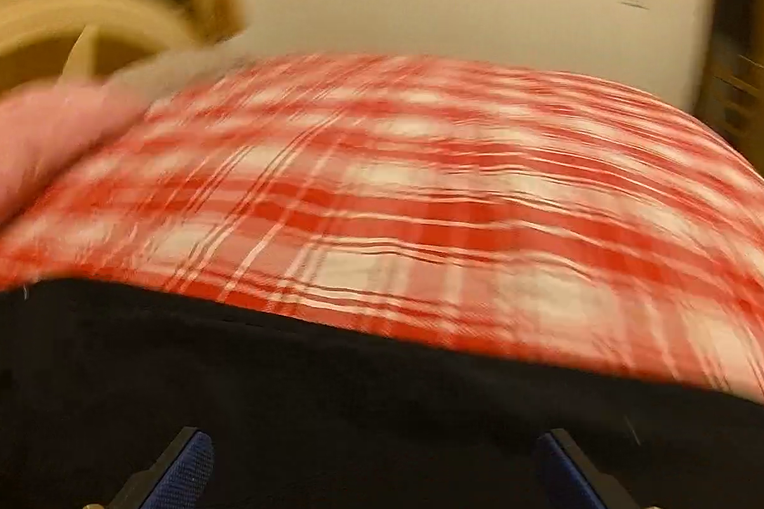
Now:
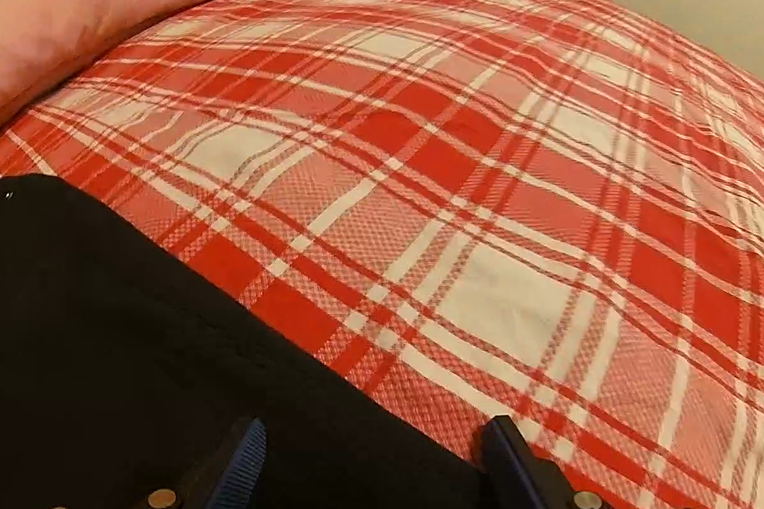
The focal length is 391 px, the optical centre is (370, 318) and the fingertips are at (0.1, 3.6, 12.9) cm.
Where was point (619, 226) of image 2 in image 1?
[410, 221]
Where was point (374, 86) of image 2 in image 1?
[255, 188]
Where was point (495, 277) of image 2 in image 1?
[339, 262]
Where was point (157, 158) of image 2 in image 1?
[137, 254]
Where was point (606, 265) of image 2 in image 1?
[401, 240]
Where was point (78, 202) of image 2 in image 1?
[94, 284]
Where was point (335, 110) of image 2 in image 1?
[235, 209]
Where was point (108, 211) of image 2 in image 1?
[120, 285]
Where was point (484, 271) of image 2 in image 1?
[333, 261]
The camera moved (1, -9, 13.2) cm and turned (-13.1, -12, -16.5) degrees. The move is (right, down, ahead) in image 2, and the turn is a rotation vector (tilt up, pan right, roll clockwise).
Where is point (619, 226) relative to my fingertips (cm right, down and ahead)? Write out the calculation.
In image 1: (410, 221)
Lens distortion: too large to triangulate
Depth by eye ≈ 16.2 cm
Right of the camera ≈ 12.3 cm
Down from the camera ≈ -4.6 cm
Offset = (right, down, depth) − fingertips = (12.3, -4.6, 16.2) − (0.1, 3.6, 12.9) = (12.2, -8.2, 3.3) cm
If I closed now, would that point be between the fingertips? no
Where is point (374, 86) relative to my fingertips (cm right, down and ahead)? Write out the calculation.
In image 1: (255, 188)
Lens distortion: too large to triangulate
Depth by eye ≈ 22.5 cm
Right of the camera ≈ 0.2 cm
Down from the camera ≈ -15.3 cm
Offset = (right, down, depth) − fingertips = (0.2, -15.3, 22.5) − (0.1, 3.6, 12.9) = (0.1, -18.9, 9.6) cm
If I closed now, would that point be between the fingertips? no
